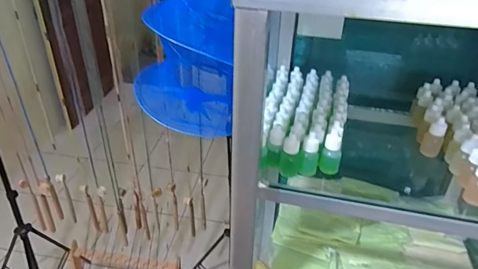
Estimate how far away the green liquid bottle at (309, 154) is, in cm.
43.8
